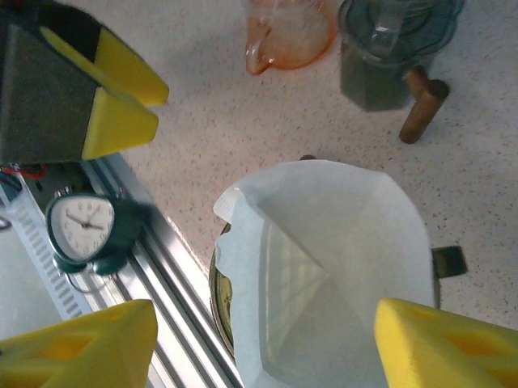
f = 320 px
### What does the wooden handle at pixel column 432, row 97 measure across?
0.7 inches

